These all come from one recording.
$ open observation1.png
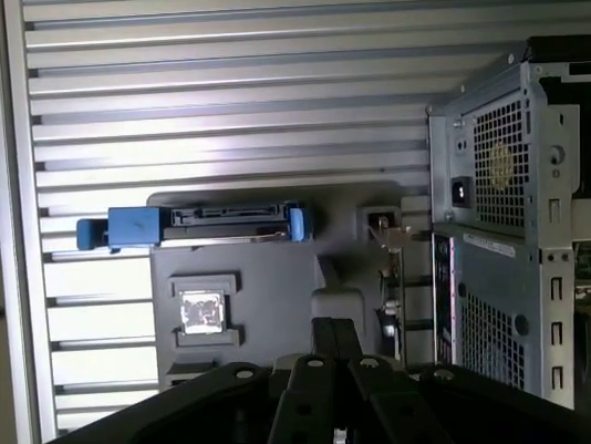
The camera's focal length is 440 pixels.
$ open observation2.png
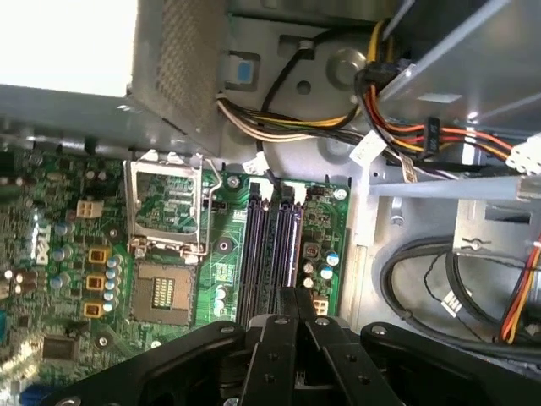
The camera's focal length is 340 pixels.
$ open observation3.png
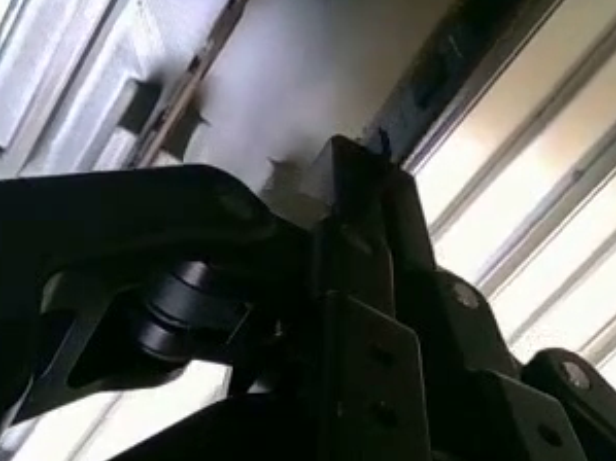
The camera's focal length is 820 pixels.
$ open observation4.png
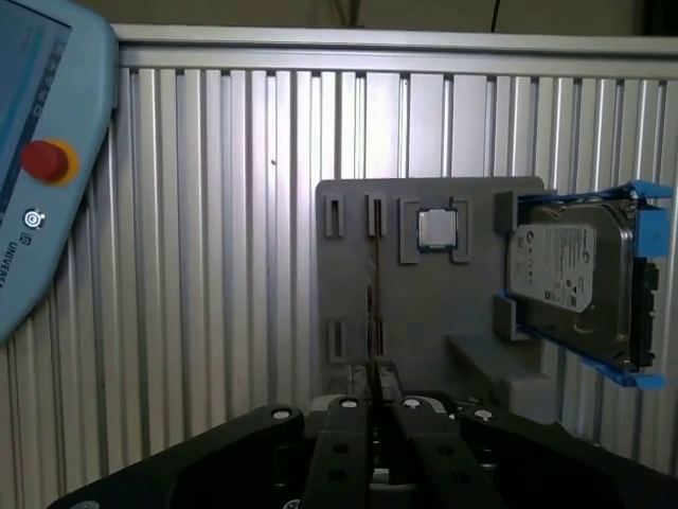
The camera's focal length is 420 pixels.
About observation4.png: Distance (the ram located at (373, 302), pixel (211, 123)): 21.2 cm.
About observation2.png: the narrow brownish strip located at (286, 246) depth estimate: 22.0 cm.
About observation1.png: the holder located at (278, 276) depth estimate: 37.5 cm.
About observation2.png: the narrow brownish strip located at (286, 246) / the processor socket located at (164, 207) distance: 8.6 cm.
